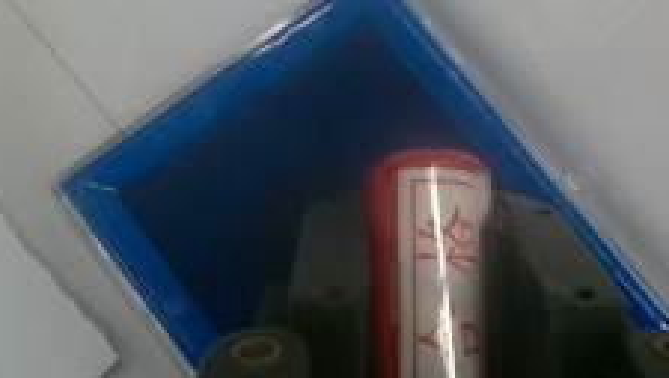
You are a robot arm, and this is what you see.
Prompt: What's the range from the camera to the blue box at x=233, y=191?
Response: Depth: 0.135 m.

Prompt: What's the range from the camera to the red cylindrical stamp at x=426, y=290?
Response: Depth: 0.090 m.

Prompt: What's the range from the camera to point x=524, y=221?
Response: Depth: 0.093 m.

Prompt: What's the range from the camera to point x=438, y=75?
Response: Depth: 0.139 m.

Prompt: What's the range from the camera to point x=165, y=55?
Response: Depth: 0.157 m.

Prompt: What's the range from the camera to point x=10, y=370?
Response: Depth: 0.140 m.

